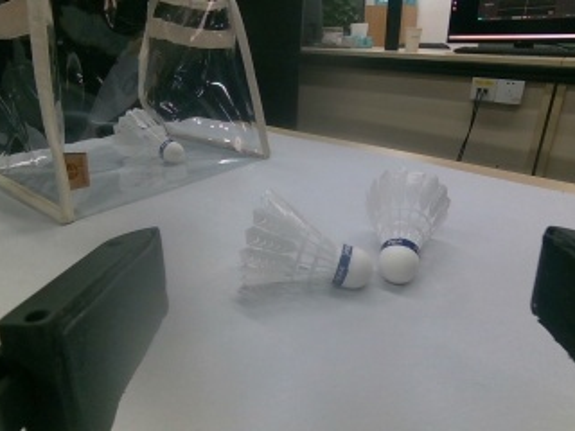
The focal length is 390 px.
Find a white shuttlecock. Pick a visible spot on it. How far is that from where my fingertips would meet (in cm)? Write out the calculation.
Where the fingertips would meet: at (344, 237), depth ≈ 11.2 cm
White shuttlecock: at (408, 200), depth ≈ 26.9 cm
Forward = object depth - fingertip depth = 26.9 - 11.2 = 15.7 cm
Right of the fingertips ≈ 5.6 cm
Down from the fingertips ≈ -1.7 cm
Total distance = √(forward² + right² + down²) = √(15.7² + 5.6² + (-1.7)²) = 16.8 cm
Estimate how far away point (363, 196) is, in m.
0.39
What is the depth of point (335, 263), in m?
0.24
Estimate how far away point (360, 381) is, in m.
0.18
